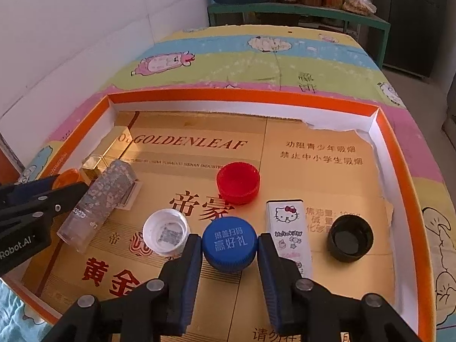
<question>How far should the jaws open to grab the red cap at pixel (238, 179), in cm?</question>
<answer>About 3.0 cm</answer>
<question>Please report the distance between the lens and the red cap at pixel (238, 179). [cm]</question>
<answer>About 16.8 cm</answer>
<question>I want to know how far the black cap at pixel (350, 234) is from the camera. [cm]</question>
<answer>About 13.6 cm</answer>
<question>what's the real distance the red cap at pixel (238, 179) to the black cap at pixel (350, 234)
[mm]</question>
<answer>About 87 mm</answer>
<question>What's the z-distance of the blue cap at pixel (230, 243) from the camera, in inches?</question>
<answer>About 4.6 in</answer>
